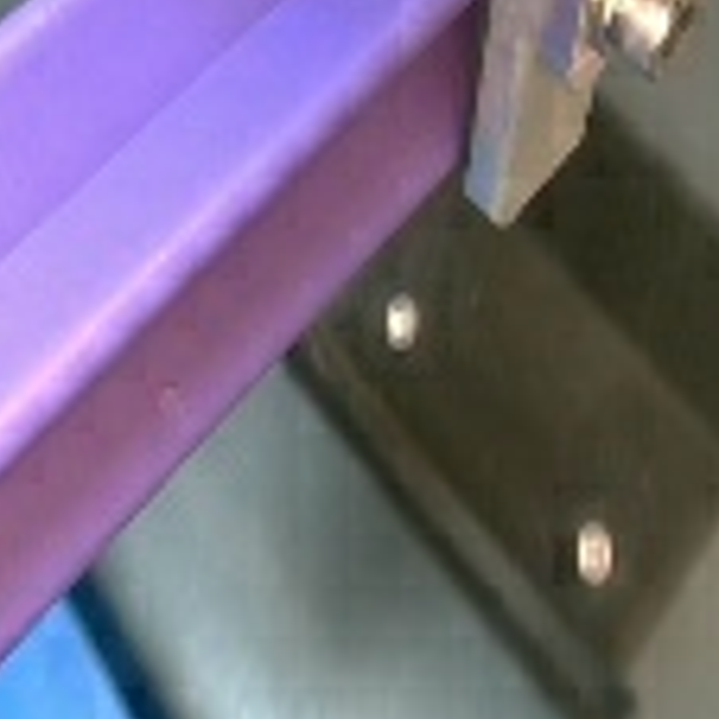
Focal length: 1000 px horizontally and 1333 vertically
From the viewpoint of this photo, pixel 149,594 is three hundred seven millimetres away.
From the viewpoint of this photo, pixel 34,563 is one hundred twenty millimetres away.
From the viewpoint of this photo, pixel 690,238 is two hundred eighty-seven millimetres away.
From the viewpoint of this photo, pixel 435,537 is three hundred five millimetres away.
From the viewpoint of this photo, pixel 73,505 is one hundred twenty-one millimetres away.
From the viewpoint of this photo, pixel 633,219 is two hundred ninety-five millimetres away.
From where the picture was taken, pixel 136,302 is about one hundred seven millimetres away.
